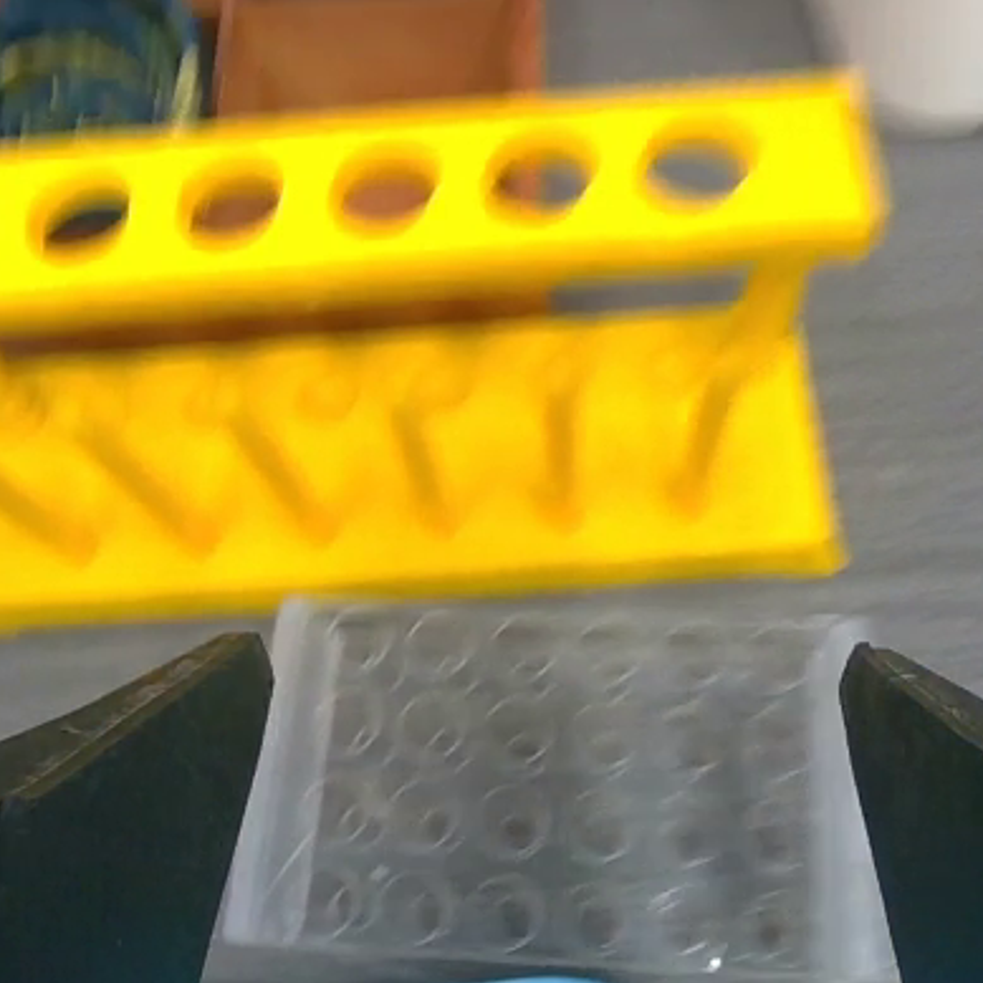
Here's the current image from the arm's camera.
(1) Is moving the gripper left a move toward the white bin seen at (966, 31)?
Solution: No.
(2) Given the white bin seen at (966, 31), is the yellow holed tube rack seen at (266, 461) down or up from it in the picture?
Solution: down
(3) I'm trying to figure out the layout here. Is the white bin seen at (966, 31) on the left or the right of the yellow holed tube rack seen at (266, 461) in the photo?
Solution: right
